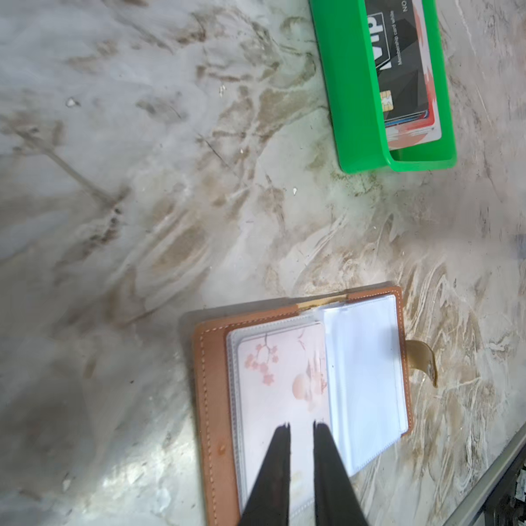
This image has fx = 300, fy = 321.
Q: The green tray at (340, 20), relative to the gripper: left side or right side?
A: right
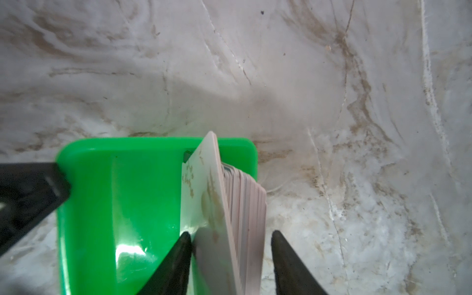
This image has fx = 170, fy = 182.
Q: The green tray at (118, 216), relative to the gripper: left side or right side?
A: left
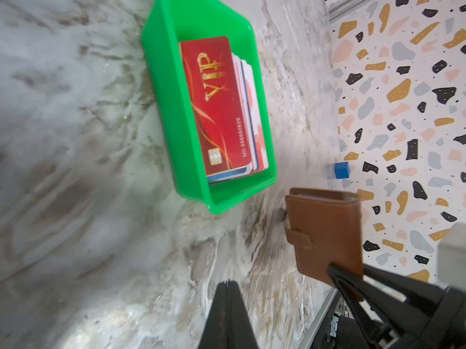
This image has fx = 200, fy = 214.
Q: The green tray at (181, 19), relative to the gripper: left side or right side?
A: left
